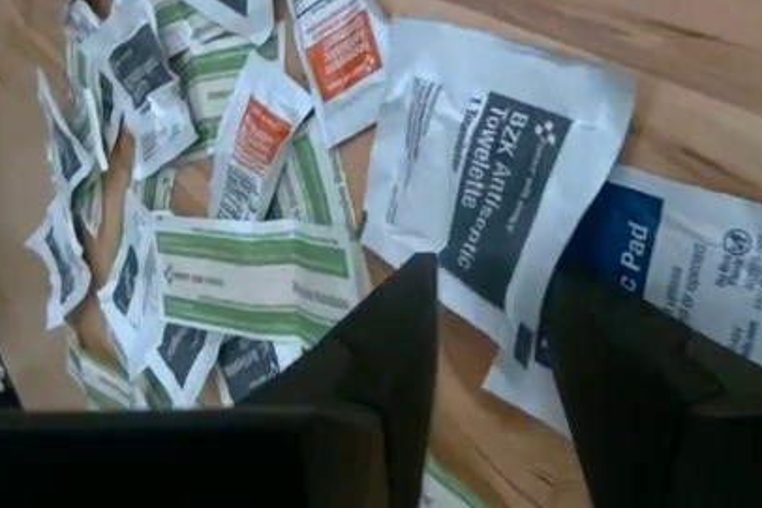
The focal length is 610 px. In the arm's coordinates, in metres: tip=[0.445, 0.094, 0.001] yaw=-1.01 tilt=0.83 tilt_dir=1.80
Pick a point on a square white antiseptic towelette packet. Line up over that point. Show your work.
Square white antiseptic towelette packet: pixel (490, 171)
Going straight down, the gripper lands at: (518, 267)
Offset right in the picture ~ -0.008 m
Offset up in the picture ~ 0.017 m
Picture right, in the arm's axes = (cos(yaw), sin(yaw)) = (cos(-1.01), sin(-1.01)) = (0.532, -0.847)
Picture up, in the arm's axes = (-sin(yaw), cos(yaw)) = (0.847, 0.532)
Move = offset right * picture right + offset up * picture up = -0.008 * (0.532, -0.847) + 0.017 * (0.847, 0.532) = (0.010, 0.016) m
New position = tip + move = (0.445, 0.094) + (0.010, 0.016) = (0.455, 0.110) m
Distance to move = sqrt(0.010**2 + 0.016**2) = 0.019 m
Lined up already (within 0.02 m)? 0.019 < 0.02, so yes
